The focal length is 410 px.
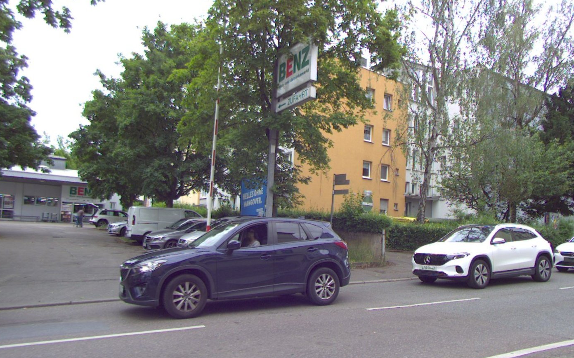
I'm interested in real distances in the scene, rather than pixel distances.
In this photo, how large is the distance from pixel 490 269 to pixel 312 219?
8.44 meters

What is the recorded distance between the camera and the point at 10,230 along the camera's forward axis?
70.8 ft

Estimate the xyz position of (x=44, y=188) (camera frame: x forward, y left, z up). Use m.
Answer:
(45.97, 27.67, -1.07)

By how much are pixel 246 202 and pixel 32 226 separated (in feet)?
51.2

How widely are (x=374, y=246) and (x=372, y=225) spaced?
747mm

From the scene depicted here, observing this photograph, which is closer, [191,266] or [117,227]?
[191,266]

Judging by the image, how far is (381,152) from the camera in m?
32.5

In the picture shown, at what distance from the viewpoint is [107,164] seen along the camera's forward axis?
917 inches

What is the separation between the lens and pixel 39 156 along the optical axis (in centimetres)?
1996

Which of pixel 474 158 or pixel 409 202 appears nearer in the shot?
pixel 474 158

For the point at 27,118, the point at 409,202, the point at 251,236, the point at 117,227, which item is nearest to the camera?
the point at 251,236

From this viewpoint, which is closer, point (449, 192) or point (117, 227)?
point (117, 227)

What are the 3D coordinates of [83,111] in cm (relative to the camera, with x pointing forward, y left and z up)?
(2268, 1127, 362)

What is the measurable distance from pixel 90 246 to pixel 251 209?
24.3ft

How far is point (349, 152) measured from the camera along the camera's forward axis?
3085 centimetres

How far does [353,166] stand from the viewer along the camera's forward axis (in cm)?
3094

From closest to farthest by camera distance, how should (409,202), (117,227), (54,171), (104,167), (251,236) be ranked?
(251,236) → (104,167) → (117,227) → (409,202) → (54,171)

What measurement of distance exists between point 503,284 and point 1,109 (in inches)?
864

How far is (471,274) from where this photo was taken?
1003cm

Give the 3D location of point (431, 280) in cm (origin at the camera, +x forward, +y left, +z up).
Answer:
(1146, -410, -278)

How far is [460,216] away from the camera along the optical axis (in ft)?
66.6

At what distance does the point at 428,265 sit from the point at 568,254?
6.39m

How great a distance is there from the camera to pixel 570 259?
12.9m
